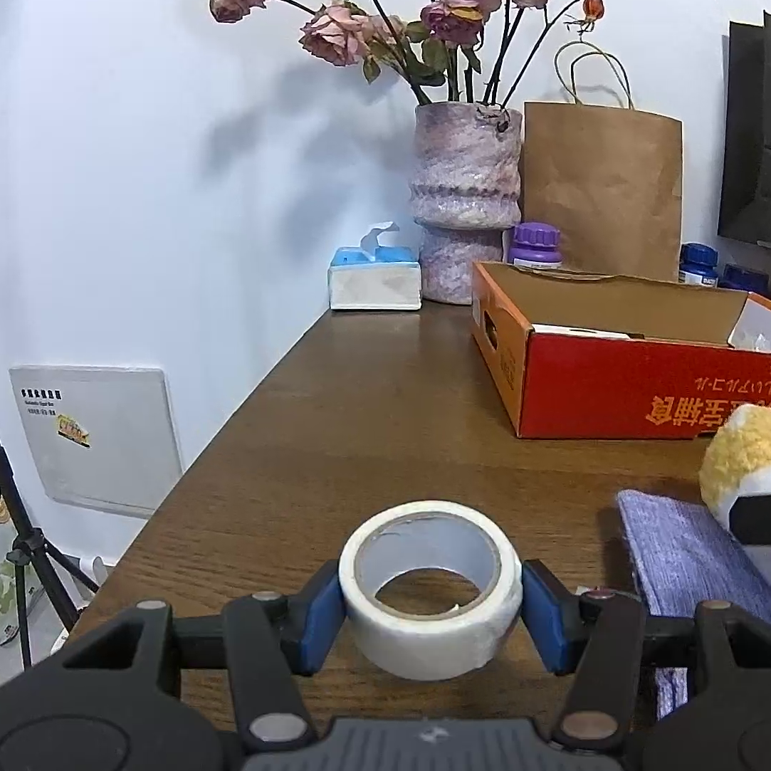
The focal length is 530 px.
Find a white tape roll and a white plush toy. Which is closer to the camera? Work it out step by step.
White tape roll: at (425, 533), depth ~ 16.0 cm
White plush toy: at (757, 453), depth ~ 19.8 cm
Compare the depths: 16.0 < 19.8
Answer: white tape roll
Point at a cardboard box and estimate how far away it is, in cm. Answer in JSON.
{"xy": [619, 357], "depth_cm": 30.5}
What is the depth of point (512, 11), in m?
0.412
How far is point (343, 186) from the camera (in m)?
0.664
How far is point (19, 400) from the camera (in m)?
0.864
